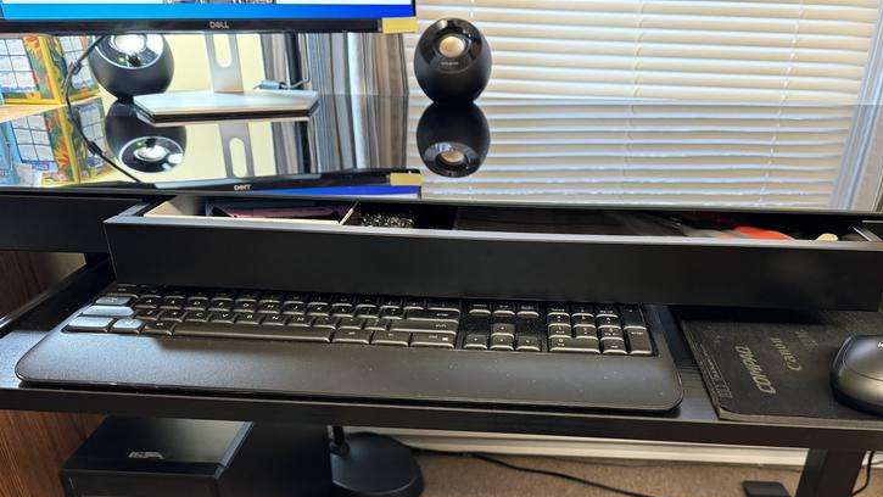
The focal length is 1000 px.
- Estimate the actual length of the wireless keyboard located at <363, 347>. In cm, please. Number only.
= 49.5
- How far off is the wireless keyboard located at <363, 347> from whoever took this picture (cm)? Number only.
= 79.9
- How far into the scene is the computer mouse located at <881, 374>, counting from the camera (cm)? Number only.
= 74.2
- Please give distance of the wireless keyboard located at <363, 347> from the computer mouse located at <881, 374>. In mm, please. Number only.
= 395
